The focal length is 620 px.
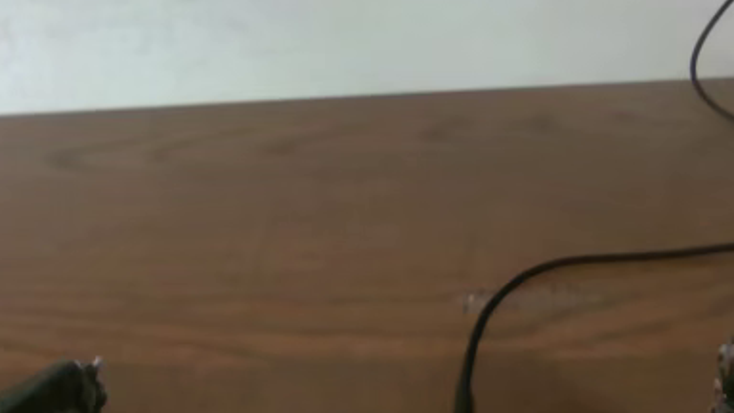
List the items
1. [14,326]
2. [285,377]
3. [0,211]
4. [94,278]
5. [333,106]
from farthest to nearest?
[333,106]
[0,211]
[94,278]
[14,326]
[285,377]

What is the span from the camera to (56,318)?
1.241 ft

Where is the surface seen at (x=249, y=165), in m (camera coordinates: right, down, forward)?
(-0.096, -0.034, 0.514)

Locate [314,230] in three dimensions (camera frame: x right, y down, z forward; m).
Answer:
(-0.035, 0.016, 0.428)

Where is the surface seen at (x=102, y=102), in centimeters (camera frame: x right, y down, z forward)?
(-27.1, -10.7, 64.6)

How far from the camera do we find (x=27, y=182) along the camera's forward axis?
1.738ft

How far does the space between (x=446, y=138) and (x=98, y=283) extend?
28.5 centimetres

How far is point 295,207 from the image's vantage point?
1.488ft

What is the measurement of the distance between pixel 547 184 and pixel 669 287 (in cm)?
12.7

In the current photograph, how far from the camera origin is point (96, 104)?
0.648m

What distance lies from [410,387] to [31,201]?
35.8 cm

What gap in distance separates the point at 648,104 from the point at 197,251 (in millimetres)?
400

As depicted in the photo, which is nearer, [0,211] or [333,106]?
[0,211]

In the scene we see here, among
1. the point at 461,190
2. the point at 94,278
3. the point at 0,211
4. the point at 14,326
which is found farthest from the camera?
the point at 0,211

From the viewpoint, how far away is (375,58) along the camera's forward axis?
0.597 meters

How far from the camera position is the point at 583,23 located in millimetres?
561

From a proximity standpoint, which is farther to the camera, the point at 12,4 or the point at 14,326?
the point at 12,4

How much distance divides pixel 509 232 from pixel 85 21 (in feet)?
1.500

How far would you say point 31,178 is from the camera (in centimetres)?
53.2

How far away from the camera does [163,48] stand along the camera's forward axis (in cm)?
60.9

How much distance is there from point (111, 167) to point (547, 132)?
37.0cm

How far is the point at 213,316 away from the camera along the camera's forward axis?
36.5 cm

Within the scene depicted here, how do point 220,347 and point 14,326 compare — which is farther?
point 14,326
